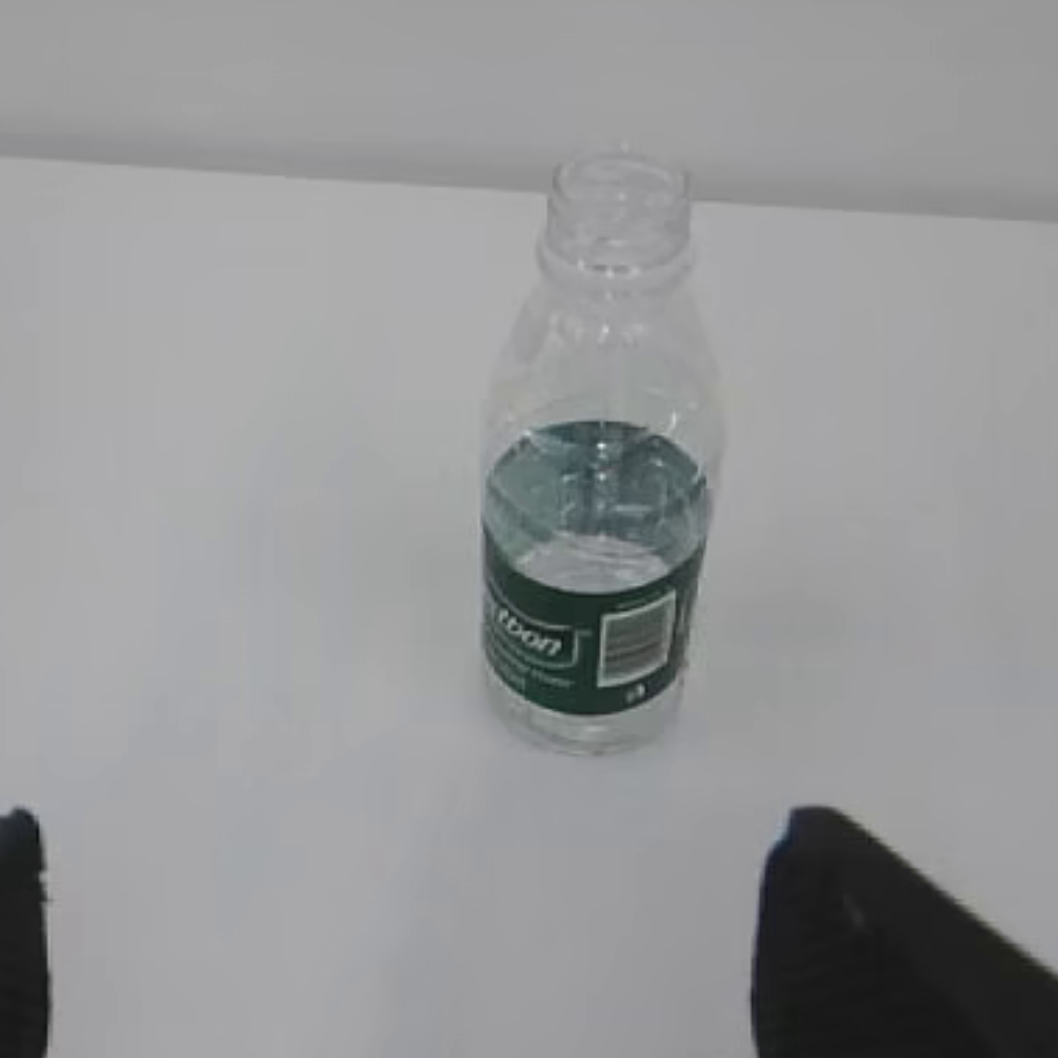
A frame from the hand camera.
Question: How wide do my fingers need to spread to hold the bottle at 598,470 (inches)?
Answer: approx. 2.2in

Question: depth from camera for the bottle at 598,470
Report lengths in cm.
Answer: approx. 31.6cm

